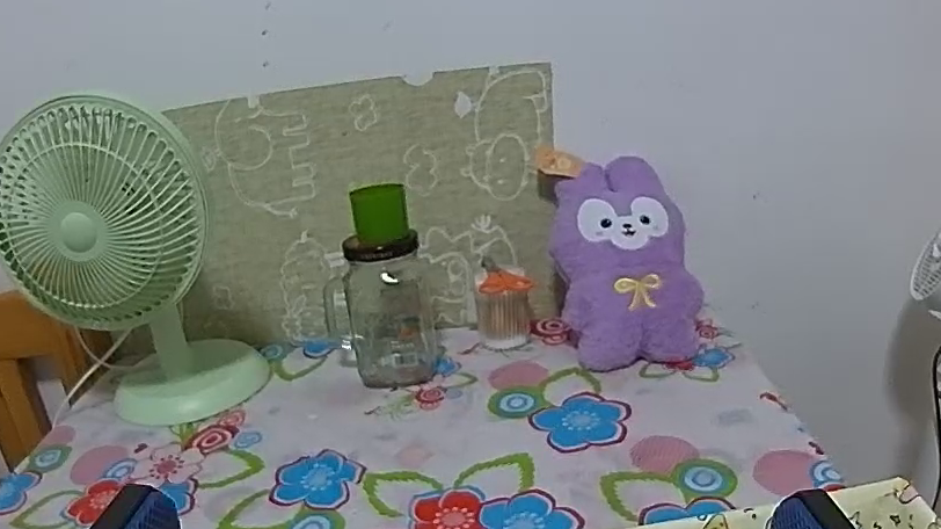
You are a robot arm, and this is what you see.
After releasing the green fan, which way in the camera image should the wrist move to get to the purple plush rabbit, right or left?
Right

When the green fan is dragged toward the photo's centre, which side of it leads, left or right?
Right

